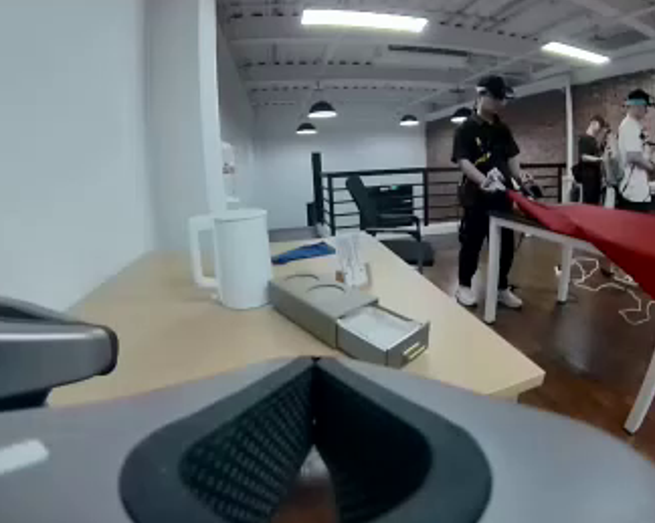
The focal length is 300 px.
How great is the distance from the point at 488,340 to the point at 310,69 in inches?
212.21

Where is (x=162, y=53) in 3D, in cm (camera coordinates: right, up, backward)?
(-86.1, 105.6, -123.1)

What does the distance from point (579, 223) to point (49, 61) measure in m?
2.046

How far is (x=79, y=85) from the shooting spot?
2.233 ft

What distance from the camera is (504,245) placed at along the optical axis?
195.4cm

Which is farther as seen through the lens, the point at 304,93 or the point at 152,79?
the point at 304,93

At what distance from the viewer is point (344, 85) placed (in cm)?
489.4

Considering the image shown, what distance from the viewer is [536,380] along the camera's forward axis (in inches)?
16.80

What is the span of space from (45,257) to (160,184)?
36.28 inches

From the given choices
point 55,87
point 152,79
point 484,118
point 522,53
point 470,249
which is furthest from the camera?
point 522,53

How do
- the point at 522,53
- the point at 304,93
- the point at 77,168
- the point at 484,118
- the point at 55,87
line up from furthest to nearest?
the point at 304,93 > the point at 522,53 > the point at 484,118 > the point at 77,168 > the point at 55,87

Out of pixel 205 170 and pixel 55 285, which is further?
pixel 205 170

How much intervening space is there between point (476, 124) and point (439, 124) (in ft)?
12.121

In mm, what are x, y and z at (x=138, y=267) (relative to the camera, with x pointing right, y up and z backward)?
(-702, -39, -1034)

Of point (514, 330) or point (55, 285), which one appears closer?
point (55, 285)

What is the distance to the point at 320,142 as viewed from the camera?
519.0cm

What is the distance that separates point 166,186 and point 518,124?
20.766 feet

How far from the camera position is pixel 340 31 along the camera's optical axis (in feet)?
10.303

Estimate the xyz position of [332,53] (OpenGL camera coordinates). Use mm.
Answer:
(99, 3200, -4048)

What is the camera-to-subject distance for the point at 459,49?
11.499ft

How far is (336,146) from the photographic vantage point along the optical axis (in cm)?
522.8

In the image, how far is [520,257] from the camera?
3022 mm

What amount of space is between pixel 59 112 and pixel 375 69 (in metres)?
5.256
